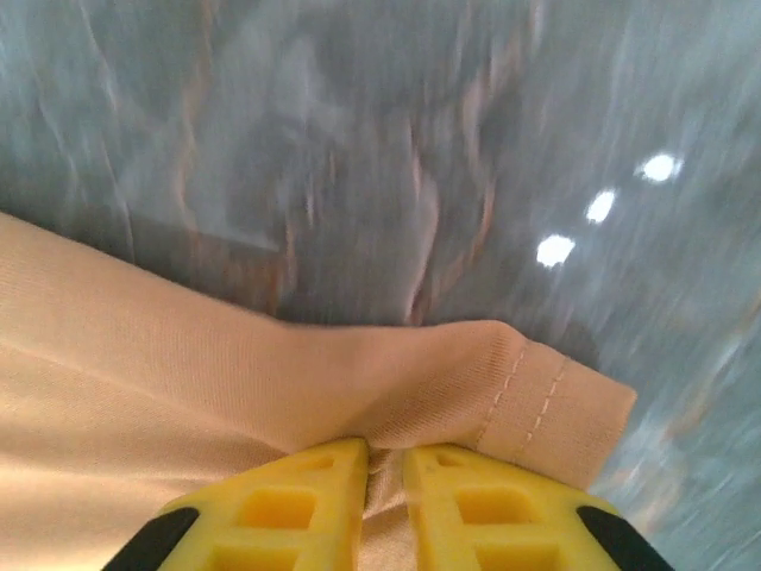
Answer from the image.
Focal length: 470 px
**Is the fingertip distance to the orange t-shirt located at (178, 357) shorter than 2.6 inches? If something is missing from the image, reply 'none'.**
yes

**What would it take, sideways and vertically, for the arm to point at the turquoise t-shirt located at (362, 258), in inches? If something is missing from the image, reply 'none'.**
none

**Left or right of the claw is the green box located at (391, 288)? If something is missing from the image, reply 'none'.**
none

